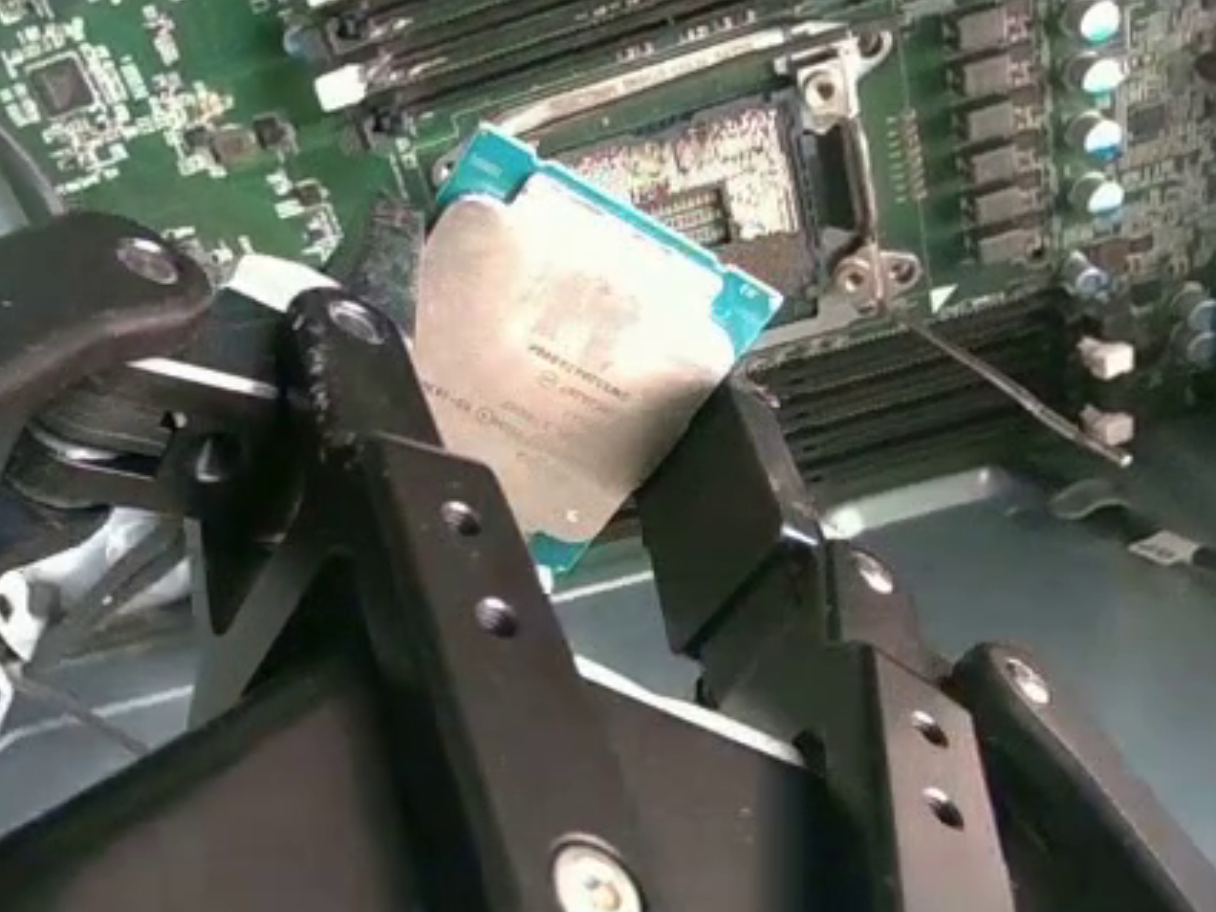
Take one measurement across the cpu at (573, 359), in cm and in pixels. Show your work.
Physical span: about 4.2 cm
Edges: (426, 242), (675, 440)
Span in the image = sqrt((675 - 426)^2 + (440 - 242)^2) = 318 px
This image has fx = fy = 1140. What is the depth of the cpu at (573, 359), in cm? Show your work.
Depth = focal length * physical span / span in the image = 1140 * 4.2 / 318 = 15.1 cm
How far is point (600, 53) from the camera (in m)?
0.24
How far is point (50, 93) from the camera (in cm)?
24.6
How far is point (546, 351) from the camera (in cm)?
14.3
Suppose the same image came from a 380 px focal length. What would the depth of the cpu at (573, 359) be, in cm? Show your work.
Depth = focal length * physical span / span in the image = 380 * 4.2 / 318 = 5.0 cm
